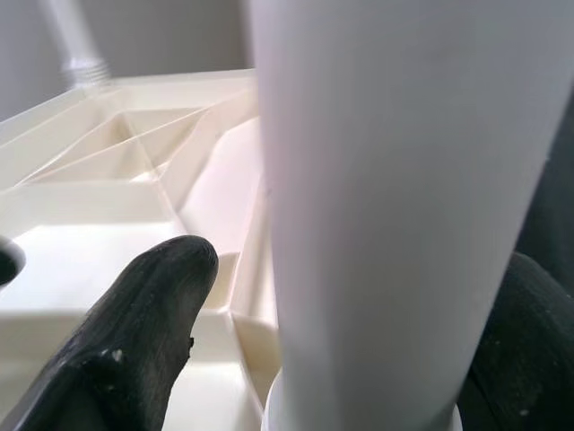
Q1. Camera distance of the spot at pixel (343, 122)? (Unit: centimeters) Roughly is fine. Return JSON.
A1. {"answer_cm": 4}

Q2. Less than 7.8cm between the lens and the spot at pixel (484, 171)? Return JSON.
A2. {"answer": true}

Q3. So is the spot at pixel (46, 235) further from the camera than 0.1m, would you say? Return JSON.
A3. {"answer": true}

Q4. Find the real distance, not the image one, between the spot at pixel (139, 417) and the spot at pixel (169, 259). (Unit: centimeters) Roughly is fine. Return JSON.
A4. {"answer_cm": 3}

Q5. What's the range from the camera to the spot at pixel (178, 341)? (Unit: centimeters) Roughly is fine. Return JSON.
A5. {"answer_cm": 7}

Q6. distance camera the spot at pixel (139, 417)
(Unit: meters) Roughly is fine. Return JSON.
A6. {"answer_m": 0.06}

